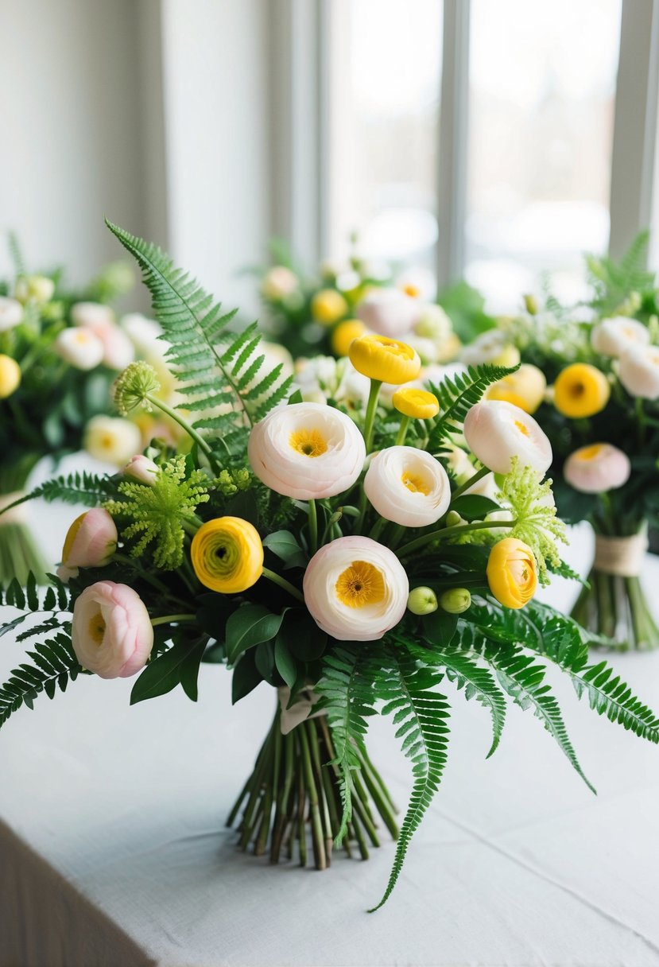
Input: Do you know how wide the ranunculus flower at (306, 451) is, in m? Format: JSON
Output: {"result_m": 0.064}
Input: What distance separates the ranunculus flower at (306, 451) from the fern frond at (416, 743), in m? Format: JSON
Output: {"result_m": 0.168}
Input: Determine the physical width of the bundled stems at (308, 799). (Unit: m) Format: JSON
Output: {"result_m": 0.096}
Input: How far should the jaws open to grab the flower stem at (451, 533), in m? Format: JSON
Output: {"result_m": 0.005}
